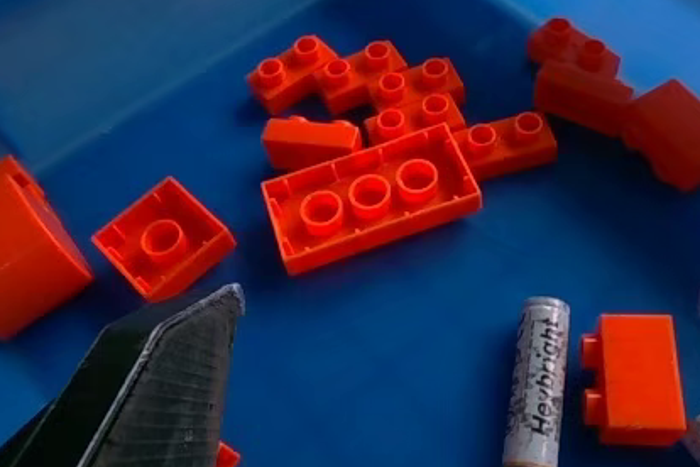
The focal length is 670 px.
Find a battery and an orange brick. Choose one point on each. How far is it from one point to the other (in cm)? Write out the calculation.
Battery: pixel (533, 422), depth ~ 15.8 cm
Orange brick: pixel (634, 406), depth ~ 15.4 cm
Gap in the image plane ~ 2.3 cm
Depth gap = 15.8 - 15.4 = 0.4 cm
Straight-line distance = sqrt(gap in the image plane**2 + depth gap**2) = sqrt(2.3**2 + 0.4**2) = 2.3 cm
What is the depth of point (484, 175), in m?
0.206
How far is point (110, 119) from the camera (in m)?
0.233
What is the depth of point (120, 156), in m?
0.228
